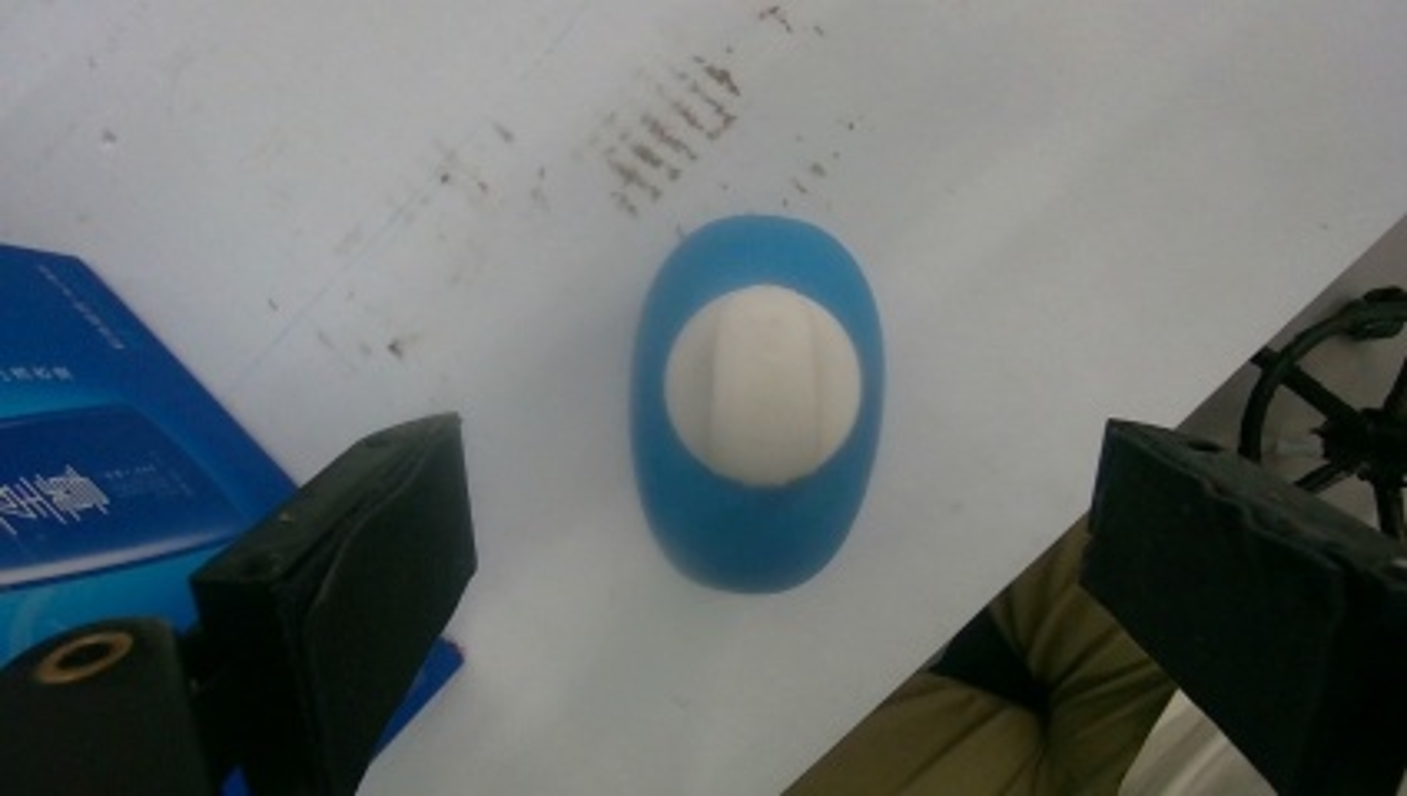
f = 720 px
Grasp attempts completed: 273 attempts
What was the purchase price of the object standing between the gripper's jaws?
The purchase price of that object cannot be determined from the photo.

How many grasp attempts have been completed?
273 attempts

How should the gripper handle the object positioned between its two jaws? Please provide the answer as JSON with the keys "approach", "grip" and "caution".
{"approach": "centre the open jaws over the object", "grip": "close gently on its opposite sides", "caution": "avoid squeezing hard or tipping it over"}

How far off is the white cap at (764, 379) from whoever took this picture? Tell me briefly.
11.1 centimetres, roughly.

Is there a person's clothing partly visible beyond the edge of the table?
Yes, part of a person's clothing is visible beyond the table edge.

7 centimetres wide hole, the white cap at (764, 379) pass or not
yes

